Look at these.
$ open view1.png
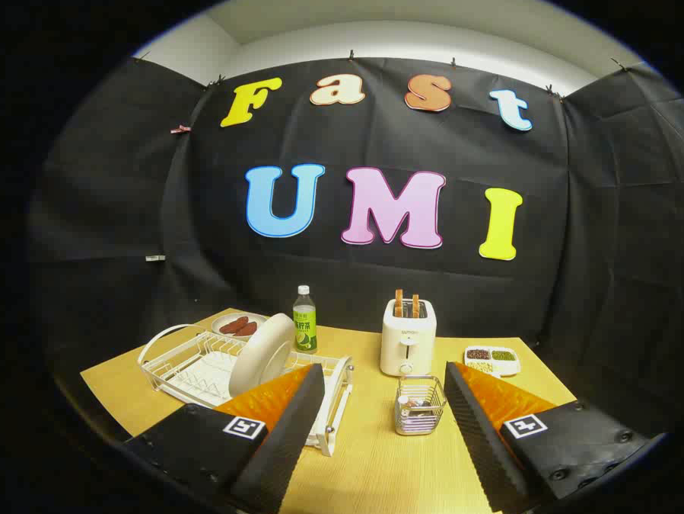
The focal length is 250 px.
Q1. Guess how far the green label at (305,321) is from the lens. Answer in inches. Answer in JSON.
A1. {"answer_in": 24.5}

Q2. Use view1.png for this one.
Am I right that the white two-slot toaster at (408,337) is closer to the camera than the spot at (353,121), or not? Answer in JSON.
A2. {"answer": true}

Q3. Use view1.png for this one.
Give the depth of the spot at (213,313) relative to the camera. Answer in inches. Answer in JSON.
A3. {"answer_in": 40.7}

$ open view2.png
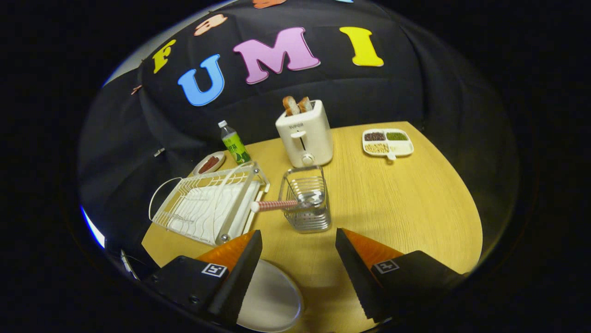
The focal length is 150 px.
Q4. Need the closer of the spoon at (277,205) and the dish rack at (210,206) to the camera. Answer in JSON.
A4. {"answer": "spoon"}

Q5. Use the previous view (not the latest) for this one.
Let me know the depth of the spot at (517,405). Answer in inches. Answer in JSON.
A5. {"answer_in": 2.6}

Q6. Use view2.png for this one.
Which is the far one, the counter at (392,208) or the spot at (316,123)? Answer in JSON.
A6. {"answer": "spot at (316,123)"}

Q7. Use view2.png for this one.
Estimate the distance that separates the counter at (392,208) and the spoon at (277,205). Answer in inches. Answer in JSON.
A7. {"answer_in": 8.4}

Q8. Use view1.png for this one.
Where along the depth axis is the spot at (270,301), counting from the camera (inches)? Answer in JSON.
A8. {"answer_in": 38.1}

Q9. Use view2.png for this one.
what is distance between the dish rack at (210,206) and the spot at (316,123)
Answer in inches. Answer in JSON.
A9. {"answer_in": 16.2}

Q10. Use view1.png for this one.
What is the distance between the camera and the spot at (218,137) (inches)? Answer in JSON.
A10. {"answer_in": 37.2}

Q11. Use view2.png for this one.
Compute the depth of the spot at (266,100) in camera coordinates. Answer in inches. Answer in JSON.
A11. {"answer_in": 24.5}

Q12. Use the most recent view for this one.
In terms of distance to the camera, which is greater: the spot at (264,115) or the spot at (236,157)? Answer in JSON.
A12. {"answer": "spot at (264,115)"}

